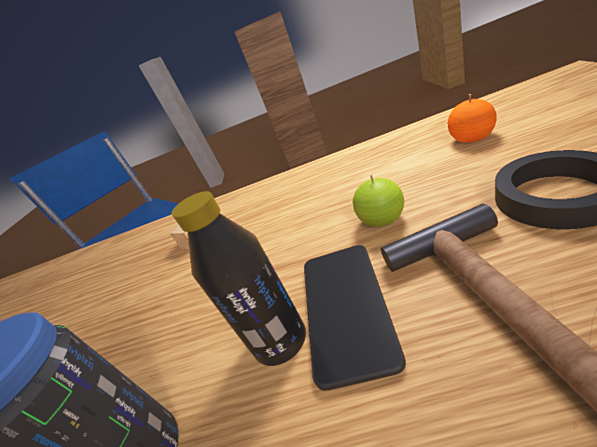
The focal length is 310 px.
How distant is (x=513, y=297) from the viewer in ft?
0.729

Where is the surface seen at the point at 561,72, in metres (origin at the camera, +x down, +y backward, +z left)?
(-0.262, -0.538, -0.453)

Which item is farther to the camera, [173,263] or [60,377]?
[173,263]

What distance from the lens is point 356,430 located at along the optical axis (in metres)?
0.213

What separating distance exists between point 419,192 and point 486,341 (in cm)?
21.8

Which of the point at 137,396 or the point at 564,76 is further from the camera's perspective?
the point at 564,76

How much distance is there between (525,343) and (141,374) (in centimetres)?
34.6

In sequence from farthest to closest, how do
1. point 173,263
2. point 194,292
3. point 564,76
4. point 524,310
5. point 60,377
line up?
point 564,76
point 173,263
point 194,292
point 524,310
point 60,377

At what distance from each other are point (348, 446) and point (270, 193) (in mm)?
417

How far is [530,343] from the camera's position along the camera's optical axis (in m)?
0.206

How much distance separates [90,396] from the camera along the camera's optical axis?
18.9 centimetres

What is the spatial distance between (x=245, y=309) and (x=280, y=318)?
0.034 m

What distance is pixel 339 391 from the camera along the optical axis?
0.238 metres

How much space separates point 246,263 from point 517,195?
0.270m

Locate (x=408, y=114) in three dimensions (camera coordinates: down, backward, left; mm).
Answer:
(-912, -2595, -912)

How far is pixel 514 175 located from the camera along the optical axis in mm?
336

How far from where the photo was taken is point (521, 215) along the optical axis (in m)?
0.301

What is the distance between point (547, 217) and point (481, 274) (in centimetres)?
10.0

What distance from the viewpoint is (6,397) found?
15.5 cm

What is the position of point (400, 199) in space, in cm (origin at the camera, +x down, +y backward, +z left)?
(-2.7, -35.0, -11.4)

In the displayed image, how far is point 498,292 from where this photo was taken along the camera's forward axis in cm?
23.1

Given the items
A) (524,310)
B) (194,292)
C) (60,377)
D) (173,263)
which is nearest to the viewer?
(60,377)
